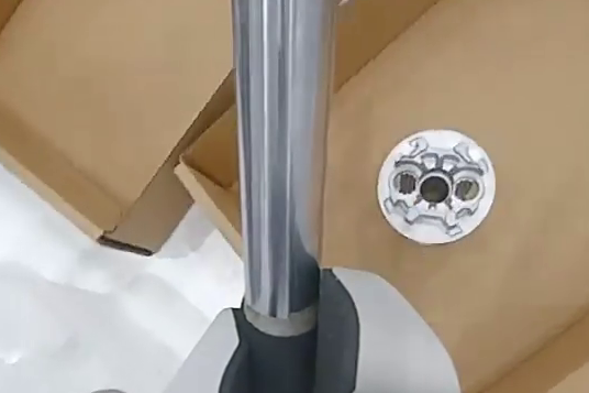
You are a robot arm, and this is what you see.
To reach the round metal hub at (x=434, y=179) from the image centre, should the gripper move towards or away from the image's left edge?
away from
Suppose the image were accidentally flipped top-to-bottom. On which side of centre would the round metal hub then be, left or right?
right
